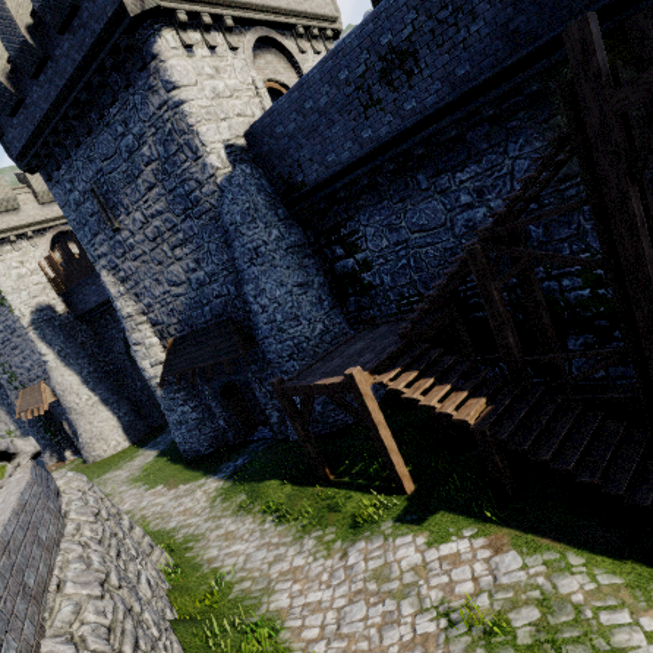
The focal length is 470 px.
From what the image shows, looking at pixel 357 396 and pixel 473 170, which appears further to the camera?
pixel 473 170

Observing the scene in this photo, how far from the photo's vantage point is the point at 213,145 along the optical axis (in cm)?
1538

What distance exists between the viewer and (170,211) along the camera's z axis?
56.9ft

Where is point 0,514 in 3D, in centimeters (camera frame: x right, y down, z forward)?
(-440, 257, 624)

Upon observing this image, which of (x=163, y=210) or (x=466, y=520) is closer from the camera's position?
(x=466, y=520)

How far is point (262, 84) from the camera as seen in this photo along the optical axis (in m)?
17.4

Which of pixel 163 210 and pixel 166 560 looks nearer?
pixel 166 560

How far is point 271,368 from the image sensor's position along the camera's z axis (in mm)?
17714

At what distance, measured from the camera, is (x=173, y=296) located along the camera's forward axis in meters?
19.3

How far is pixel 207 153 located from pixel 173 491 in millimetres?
12604

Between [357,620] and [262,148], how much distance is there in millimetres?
13840

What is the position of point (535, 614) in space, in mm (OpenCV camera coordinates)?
(2932, 4045, 6042)

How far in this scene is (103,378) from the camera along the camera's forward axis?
30457 millimetres

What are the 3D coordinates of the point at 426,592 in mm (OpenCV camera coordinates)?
(1686, 4466, 7321)

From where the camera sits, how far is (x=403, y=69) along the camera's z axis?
11.7 meters

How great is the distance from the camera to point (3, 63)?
59.8 ft

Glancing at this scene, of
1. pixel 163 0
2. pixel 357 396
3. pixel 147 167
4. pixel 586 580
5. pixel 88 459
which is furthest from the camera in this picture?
pixel 88 459

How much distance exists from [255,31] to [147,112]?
510 centimetres

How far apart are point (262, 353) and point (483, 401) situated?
33.7 feet

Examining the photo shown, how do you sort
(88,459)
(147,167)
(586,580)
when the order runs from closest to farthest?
(586,580)
(147,167)
(88,459)

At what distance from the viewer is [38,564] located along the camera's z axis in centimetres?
596

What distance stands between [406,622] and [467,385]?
4610mm

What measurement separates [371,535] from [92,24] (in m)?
16.4
